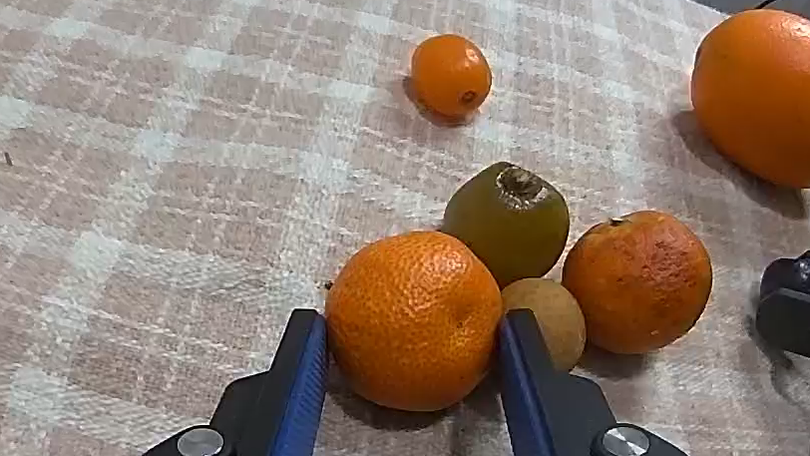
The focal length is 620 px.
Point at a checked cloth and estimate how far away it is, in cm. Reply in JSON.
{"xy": [147, 66], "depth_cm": 17.6}
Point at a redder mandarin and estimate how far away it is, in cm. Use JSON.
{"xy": [637, 280], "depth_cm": 13.3}
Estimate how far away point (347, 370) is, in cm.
11.6
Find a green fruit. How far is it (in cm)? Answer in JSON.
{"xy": [508, 211], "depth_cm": 14.3}
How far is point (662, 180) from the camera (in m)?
0.203
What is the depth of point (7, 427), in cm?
9.7
